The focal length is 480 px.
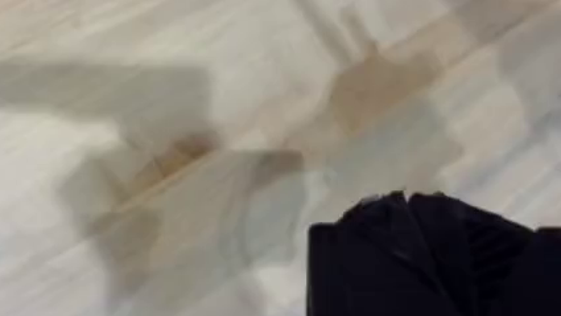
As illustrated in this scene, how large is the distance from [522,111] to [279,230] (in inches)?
10.58

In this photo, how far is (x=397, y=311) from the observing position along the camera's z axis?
5.17 inches

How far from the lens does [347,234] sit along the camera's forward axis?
16.4 cm

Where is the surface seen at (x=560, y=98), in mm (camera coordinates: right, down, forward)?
(282, -60, 476)

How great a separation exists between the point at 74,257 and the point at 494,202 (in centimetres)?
36.3

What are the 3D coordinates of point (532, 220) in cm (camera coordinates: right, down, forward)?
(25.0, 6.2, 46.7)

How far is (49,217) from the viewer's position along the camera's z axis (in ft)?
1.04

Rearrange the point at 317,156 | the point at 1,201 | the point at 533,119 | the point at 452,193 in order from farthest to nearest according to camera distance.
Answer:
the point at 533,119 → the point at 452,193 → the point at 317,156 → the point at 1,201

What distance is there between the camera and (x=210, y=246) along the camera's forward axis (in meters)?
0.36

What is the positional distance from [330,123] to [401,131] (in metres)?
0.07

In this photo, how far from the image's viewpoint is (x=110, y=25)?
1.072 feet

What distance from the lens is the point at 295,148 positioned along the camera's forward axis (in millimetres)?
376

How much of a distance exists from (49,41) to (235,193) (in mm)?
159

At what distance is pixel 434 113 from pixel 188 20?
0.22 metres

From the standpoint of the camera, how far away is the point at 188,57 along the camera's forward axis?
34.5 centimetres

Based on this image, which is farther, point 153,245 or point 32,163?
point 153,245

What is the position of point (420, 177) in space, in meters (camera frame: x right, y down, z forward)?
(0.123, 0.018, 0.419)

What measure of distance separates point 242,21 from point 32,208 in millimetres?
192

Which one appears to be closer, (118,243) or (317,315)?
(317,315)

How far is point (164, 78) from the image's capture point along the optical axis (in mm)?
340

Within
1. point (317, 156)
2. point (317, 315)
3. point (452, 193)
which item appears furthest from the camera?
point (452, 193)

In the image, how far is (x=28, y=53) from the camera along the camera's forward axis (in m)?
0.31

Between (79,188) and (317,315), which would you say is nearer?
(317,315)
